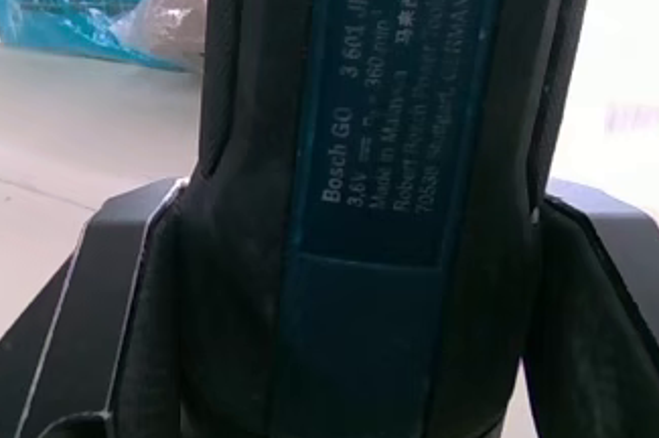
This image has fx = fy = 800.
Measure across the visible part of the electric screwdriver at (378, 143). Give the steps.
Real size ≈ 3.1 cm
Opposite edges: (202, 127), (549, 160)
Size in the image = √((549 - 202)² + (160 - 127)²) = 349 px
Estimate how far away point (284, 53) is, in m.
0.066
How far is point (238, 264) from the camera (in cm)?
7.4
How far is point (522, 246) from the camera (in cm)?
7.2
